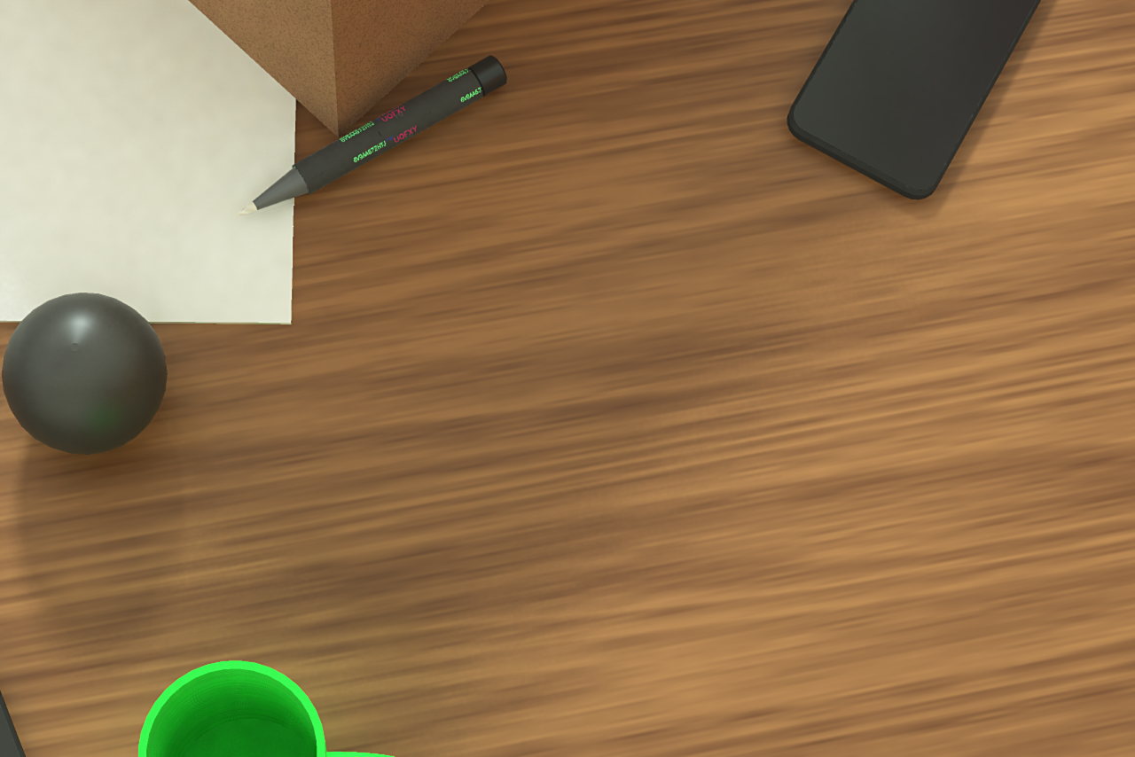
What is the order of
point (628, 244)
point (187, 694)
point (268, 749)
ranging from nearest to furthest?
point (187, 694)
point (268, 749)
point (628, 244)

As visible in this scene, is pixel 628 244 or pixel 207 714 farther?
pixel 628 244

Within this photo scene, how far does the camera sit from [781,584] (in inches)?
39.92

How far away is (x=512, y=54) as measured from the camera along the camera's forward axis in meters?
1.084

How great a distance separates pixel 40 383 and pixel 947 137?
41.4 cm

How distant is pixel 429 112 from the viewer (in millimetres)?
1055

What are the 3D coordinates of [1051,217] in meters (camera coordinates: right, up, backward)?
(0.217, 0.072, -1.076)

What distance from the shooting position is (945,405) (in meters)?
1.044

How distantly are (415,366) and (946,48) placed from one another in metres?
0.284

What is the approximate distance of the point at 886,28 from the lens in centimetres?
109.1

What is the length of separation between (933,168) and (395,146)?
0.788 feet

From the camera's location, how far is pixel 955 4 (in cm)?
109.7

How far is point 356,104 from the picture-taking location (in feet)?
3.443

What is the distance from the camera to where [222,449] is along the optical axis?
1016mm

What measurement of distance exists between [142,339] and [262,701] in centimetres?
15.5

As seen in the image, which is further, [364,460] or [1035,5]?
[1035,5]

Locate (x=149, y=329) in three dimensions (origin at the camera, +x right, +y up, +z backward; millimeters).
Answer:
(-171, 20, -982)
